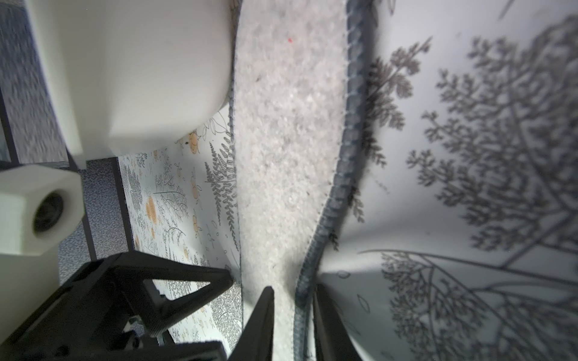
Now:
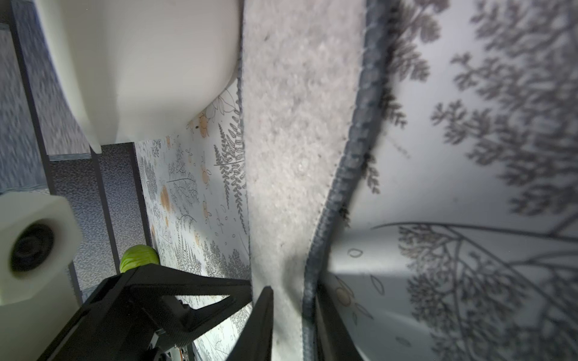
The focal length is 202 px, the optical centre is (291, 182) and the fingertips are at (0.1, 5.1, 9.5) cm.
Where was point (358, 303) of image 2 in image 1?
[347, 320]
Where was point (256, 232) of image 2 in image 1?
[248, 251]
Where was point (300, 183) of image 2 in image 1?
[290, 213]
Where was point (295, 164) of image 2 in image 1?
[285, 197]
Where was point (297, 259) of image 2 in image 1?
[288, 280]
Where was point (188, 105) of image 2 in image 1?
[181, 128]
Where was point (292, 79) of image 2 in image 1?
[282, 121]
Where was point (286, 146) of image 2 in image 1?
[277, 179]
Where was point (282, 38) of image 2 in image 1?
[272, 83]
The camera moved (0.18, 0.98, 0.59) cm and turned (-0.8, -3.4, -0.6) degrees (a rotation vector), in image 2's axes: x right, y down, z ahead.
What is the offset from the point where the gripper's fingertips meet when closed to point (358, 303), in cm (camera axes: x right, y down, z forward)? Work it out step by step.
In image 1: (347, 320)
Lens distortion: small, but non-square pixels can throw off triangulation
Depth by eye ≈ 8.0 cm
Right of the camera ≈ 2.7 cm
Down from the camera ≈ 4.5 cm
Offset = (right, down, depth) - fingertips = (2.7, 4.5, 8.0) - (0.1, 5.1, 9.5) = (2.6, -0.6, -1.5) cm
Would closing now pinch that exact spot? maybe
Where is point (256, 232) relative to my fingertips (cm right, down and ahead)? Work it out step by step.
In image 1: (248, 251)
Lens distortion: small, but non-square pixels can throw off triangulation
Depth by eye ≈ 11.8 cm
Right of the camera ≈ -2.0 cm
Down from the camera ≈ 2.7 cm
Offset = (right, down, depth) - fingertips = (-2.0, 2.7, 11.8) - (0.1, 5.1, 9.5) = (-2.1, -2.4, 2.3) cm
Would closing now pinch that exact spot? no
